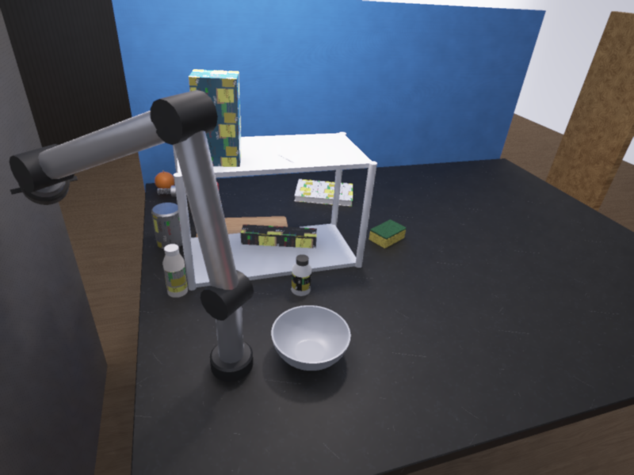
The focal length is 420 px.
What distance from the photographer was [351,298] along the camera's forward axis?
102.2 centimetres

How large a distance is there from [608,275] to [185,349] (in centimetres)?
113.4

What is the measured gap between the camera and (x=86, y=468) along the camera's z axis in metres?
1.40

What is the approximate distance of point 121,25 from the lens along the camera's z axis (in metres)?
1.25

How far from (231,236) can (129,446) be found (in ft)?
3.19

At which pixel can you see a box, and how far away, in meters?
(227, 114), 0.845 meters

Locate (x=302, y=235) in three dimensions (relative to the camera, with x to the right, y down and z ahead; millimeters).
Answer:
(-40, -5, 1153)

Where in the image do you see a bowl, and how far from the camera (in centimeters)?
(311, 337), 89.6 centimeters

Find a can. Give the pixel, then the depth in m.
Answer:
(166, 225), 1.099 m

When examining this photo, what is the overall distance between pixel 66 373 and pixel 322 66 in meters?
1.31

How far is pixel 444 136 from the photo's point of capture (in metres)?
1.80

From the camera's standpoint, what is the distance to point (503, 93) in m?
1.78

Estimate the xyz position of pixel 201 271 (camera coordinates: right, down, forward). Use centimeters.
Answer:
(-28.9, 8.6, 105.3)

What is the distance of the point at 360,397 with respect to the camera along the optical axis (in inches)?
30.89

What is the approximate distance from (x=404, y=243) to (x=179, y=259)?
64.5 cm

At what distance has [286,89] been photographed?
4.889ft

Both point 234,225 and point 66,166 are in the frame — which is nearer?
point 66,166

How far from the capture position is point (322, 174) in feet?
5.36

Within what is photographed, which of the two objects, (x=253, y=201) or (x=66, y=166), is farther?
(x=253, y=201)

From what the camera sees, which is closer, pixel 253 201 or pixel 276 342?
pixel 276 342

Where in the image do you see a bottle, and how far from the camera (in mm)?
(174, 271), 946 mm
